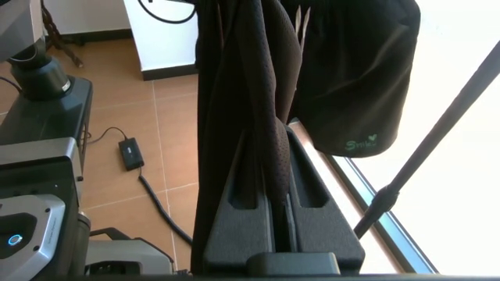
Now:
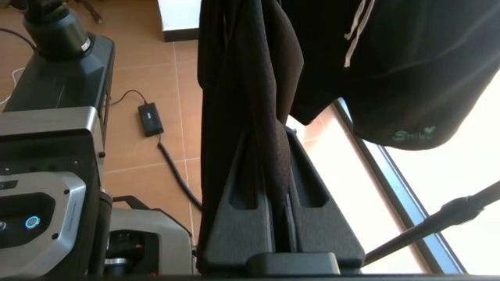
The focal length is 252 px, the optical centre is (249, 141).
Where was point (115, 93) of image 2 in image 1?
[94, 131]
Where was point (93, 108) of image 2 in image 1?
[72, 139]
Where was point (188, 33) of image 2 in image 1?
[167, 71]
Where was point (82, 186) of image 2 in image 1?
[62, 205]
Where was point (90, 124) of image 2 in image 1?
[69, 152]
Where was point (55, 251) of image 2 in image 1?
[37, 261]
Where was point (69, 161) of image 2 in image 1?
[50, 185]
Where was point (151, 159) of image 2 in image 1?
[132, 192]
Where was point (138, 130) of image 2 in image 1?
[119, 165]
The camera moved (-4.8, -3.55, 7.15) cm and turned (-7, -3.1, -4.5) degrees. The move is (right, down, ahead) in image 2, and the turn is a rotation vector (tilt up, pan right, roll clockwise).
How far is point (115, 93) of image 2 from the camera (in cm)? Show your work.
In image 1: (94, 131)
Lens distortion: small
Corrected for the turn = (94, 131) rotated by (7, 3.1, 4.5) degrees = (112, 89)
Parallax in y = 89 - 93 = -4 px, too small to triangulate
Depth ~ 156.2 cm
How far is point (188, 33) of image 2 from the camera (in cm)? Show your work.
In image 1: (167, 71)
Lens distortion: small
Corrected for the turn = (167, 71) rotated by (7, 3.1, 4.5) degrees = (186, 32)
Parallax in x = 186 - 188 = -2 px, too small to triangulate
Depth ~ 192.3 cm
